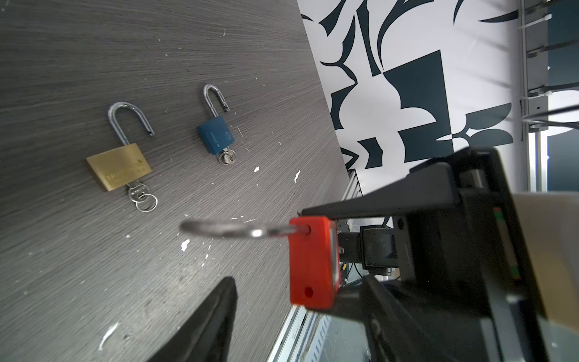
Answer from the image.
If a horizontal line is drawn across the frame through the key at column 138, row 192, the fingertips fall below it.
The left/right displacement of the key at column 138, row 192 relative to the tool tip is 13.6 cm to the left.
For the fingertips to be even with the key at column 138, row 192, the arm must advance 9.1 cm.
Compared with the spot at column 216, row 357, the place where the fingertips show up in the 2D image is higher.
